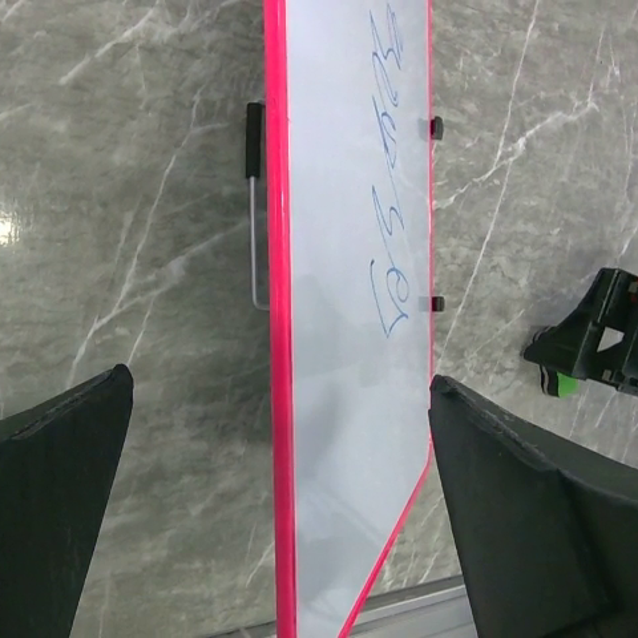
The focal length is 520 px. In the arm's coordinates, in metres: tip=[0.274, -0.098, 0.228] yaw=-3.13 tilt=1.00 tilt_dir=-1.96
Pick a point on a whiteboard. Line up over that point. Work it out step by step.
Whiteboard: at (347, 63)
Going straight down, the gripper lands at: (115, 349)
Offset right in the picture ≈ 0.061 m
Offset up in the picture ≈ 0.131 m
Picture right, in the arm's axes = (cos(yaw), sin(yaw)) = (cos(-3.13), sin(-3.13)) = (-1.000, -0.012)
Picture up, in the arm's axes = (-sin(yaw), cos(yaw)) = (0.012, -1.000)
Move = offset right × picture right + offset up × picture up = 0.061 × (-1.000, -0.012) + 0.131 × (0.012, -1.000) = (-0.059, -0.132) m
New position = tip + move = (0.274, -0.098) + (-0.059, -0.132) = (0.215, -0.230) m
Distance to move = √((-0.059)² + (-0.132)²) = 0.145 m
Already lined up (within 0.02 m)? 0.145 ≥ 0.02, so no
